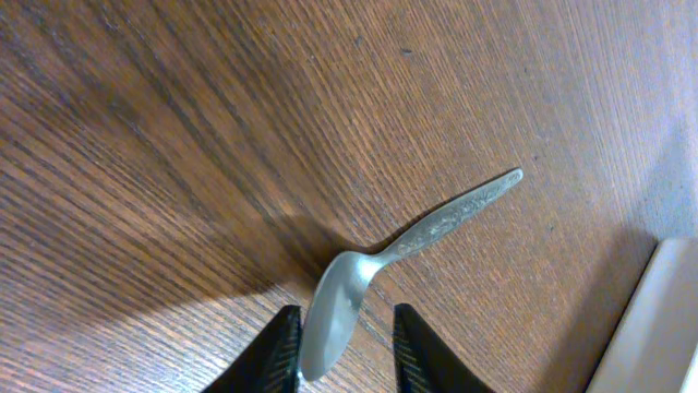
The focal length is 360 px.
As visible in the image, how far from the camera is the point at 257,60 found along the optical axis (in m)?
0.10

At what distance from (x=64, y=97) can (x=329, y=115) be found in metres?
0.06

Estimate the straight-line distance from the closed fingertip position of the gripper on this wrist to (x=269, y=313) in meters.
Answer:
0.03

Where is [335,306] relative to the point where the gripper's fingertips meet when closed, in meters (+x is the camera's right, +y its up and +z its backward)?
(-0.004, -0.002, -0.021)

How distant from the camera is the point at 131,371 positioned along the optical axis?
8.9cm

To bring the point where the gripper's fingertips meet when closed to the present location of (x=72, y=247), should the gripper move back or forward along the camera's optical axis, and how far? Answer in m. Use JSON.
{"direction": "back", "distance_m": 0.017}

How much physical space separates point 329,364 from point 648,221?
0.27 meters

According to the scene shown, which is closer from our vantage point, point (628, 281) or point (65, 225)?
point (65, 225)

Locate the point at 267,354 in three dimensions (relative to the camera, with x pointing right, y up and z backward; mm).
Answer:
(-16, -29, -66)

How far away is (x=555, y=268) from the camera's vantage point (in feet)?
0.64

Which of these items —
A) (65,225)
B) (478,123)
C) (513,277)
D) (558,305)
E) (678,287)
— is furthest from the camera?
(678,287)

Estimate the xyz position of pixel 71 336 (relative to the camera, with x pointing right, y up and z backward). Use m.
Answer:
(-0.065, -0.032, -0.081)

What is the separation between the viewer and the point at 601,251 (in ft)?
0.74

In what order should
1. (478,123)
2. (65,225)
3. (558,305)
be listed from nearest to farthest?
(65,225)
(478,123)
(558,305)

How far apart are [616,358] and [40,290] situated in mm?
306

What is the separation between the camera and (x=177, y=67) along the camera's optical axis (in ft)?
0.28

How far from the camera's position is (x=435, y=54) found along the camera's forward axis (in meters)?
0.13

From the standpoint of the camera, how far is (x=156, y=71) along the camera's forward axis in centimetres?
8.3

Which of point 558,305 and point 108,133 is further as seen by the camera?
point 558,305

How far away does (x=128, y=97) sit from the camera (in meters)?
0.08

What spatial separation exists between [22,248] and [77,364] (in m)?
0.03

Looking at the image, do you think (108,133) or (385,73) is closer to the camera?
(108,133)

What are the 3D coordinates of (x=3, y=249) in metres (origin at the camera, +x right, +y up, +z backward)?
(-0.072, -0.011, -0.073)

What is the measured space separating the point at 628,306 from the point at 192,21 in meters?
0.32

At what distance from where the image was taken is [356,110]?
0.11 meters

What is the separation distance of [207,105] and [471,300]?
0.13 meters

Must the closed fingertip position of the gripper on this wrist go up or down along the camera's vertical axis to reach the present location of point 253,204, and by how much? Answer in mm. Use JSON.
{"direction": "up", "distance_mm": 32}
